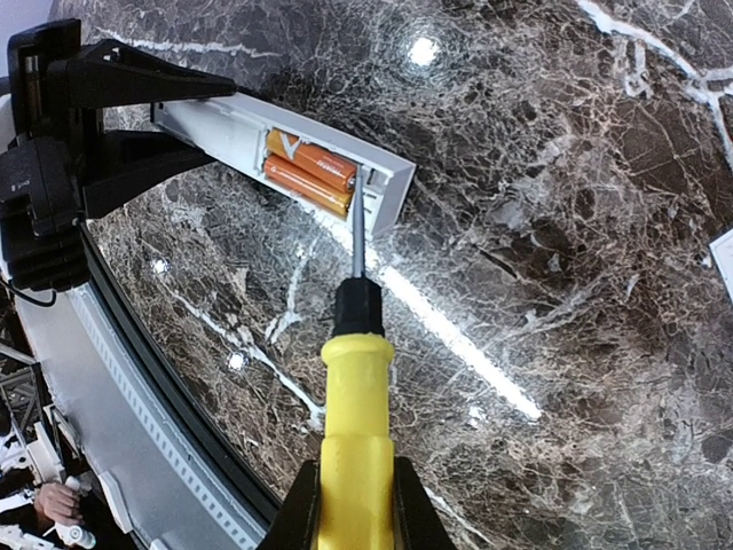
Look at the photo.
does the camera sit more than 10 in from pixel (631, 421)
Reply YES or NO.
NO.
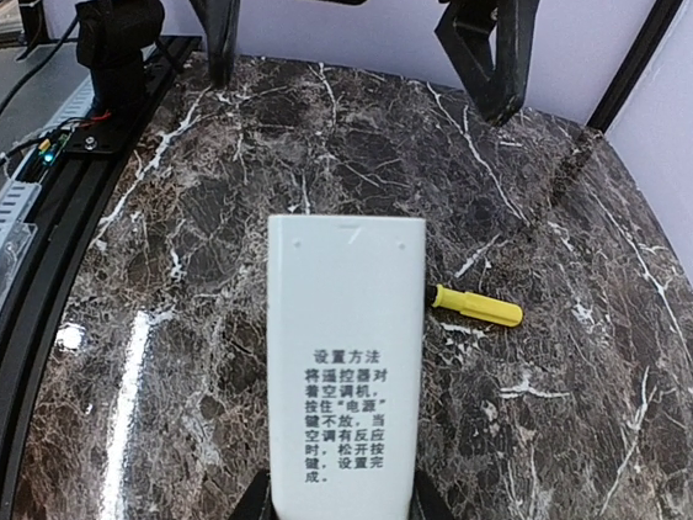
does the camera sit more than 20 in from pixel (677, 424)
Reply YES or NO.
NO.
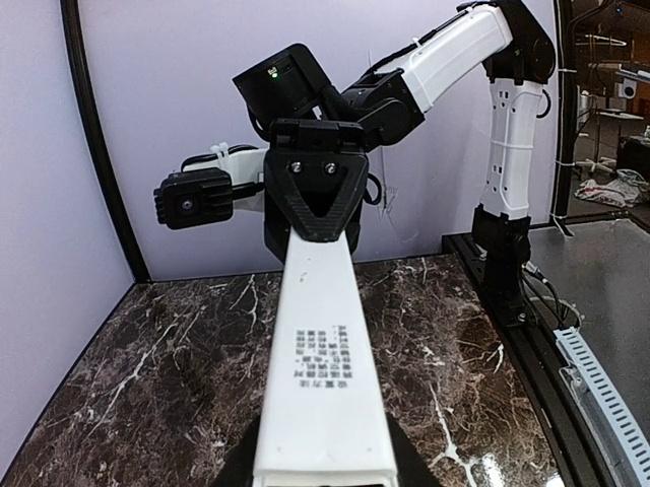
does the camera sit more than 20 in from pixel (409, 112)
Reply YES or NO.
NO.
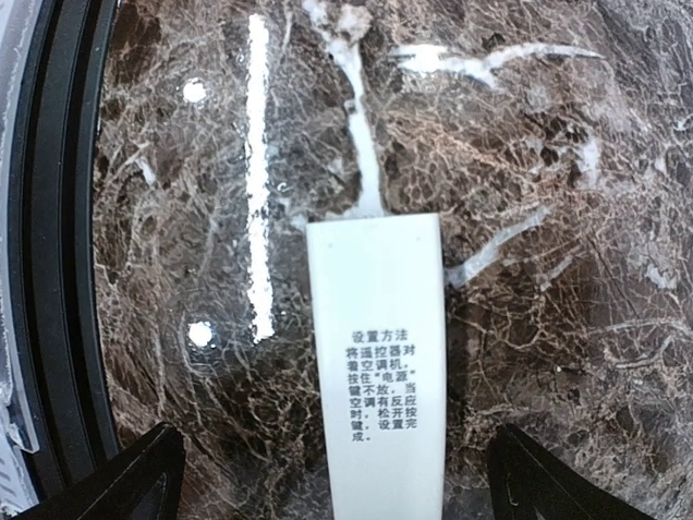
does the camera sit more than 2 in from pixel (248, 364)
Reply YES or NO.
YES.
